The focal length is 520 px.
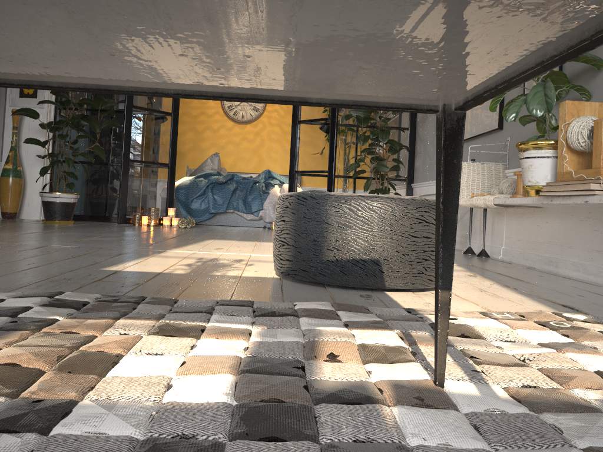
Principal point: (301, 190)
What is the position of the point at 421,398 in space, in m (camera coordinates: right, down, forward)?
(0.17, 0.30, 0.75)

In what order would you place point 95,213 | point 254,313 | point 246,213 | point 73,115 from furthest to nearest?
point 246,213, point 95,213, point 73,115, point 254,313

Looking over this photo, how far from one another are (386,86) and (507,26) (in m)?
0.25

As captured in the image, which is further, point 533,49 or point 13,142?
point 13,142

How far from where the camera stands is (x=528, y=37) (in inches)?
19.1

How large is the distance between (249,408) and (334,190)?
16.9 ft

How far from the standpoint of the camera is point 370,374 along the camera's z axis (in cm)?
87

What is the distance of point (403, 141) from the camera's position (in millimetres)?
5875

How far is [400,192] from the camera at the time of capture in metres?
5.86

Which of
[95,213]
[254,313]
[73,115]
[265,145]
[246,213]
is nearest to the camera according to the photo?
[254,313]

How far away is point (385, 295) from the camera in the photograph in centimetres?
178

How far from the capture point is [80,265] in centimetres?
212

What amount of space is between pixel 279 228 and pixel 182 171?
663cm

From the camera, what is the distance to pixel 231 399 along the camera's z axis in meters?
0.71

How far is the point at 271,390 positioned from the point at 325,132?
4841 mm

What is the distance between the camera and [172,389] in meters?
0.74

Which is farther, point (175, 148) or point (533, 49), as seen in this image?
point (175, 148)

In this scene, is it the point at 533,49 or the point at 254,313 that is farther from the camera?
the point at 254,313

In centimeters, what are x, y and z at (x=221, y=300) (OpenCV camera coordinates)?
(-22, 30, 141)

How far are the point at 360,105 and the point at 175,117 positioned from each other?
5168 millimetres

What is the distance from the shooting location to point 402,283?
5.95ft

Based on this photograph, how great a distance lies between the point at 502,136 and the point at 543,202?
4.24 feet

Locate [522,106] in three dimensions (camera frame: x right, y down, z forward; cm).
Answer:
(107, -41, 253)
